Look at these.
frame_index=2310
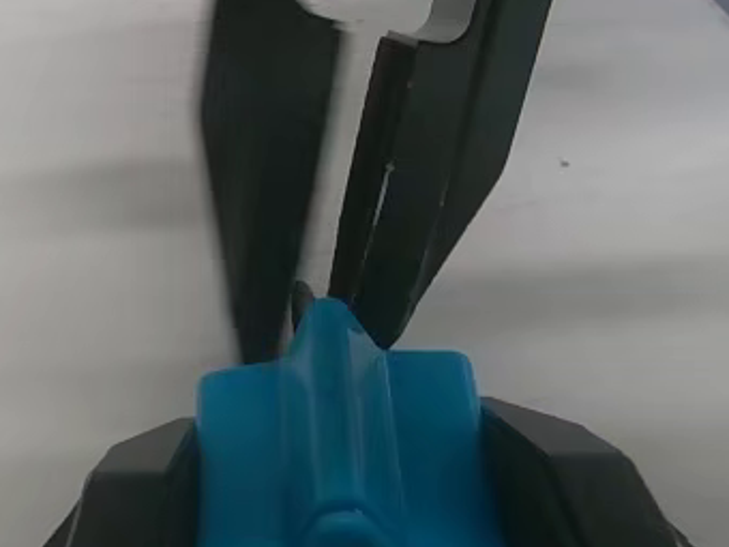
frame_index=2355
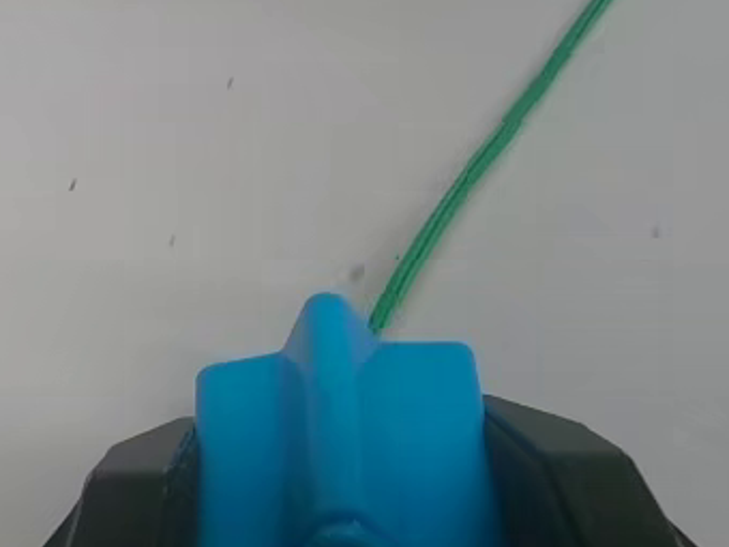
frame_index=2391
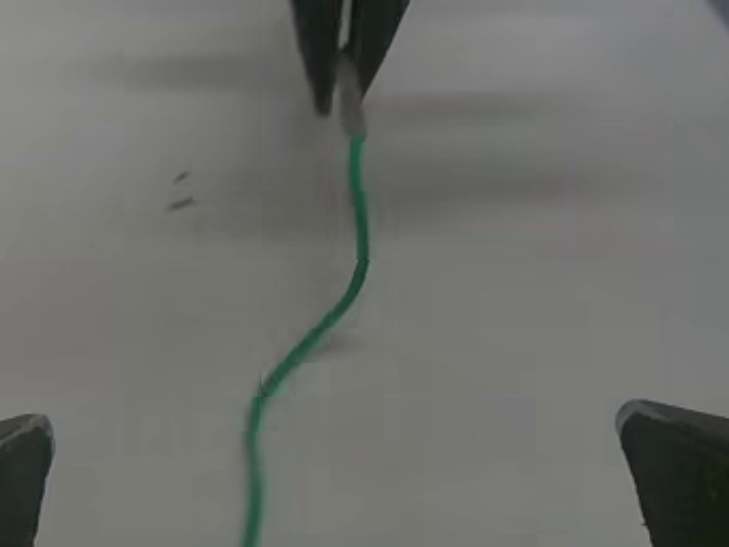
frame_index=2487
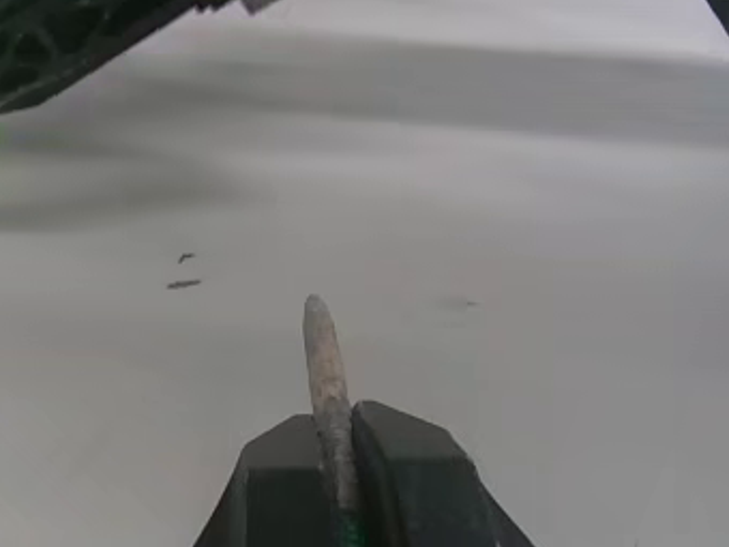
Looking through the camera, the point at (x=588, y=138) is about twenty-six centimetres away.
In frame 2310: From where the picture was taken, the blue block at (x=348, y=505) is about seven centimetres away.
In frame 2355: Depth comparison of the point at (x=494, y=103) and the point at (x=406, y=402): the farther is the point at (x=494, y=103).
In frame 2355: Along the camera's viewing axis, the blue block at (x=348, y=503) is seven centimetres out.
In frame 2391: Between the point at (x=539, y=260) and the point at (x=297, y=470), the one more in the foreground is the point at (x=297, y=470).
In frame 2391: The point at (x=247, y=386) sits eighteen centimetres from the camera.
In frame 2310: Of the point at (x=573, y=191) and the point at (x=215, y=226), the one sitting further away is the point at (x=573, y=191).
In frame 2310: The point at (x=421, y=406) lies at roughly nine centimetres from the camera.
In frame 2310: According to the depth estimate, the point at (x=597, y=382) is twelve centimetres from the camera.
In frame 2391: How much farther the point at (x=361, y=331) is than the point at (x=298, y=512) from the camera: four centimetres.
